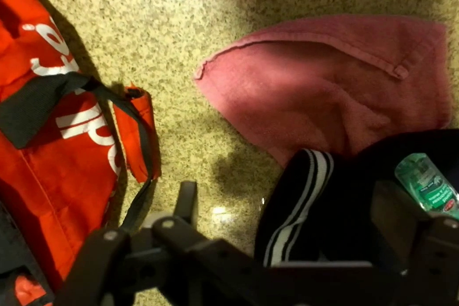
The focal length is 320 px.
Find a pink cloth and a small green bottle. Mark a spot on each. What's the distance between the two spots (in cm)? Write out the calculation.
Pink cloth: pixel (328, 83), depth ≈ 33.9 cm
Small green bottle: pixel (430, 190), depth ≈ 35.0 cm
Difference across the image ≈ 16.1 cm
Depth difference = 35.0 − 33.9 = 1.1 cm
Straight-line distance = √(difference across the image² + depth difference²) = √(16.1² + 1.1²) = 16.1 cm
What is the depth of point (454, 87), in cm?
35.8
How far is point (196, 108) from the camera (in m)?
0.372
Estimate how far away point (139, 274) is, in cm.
11.2
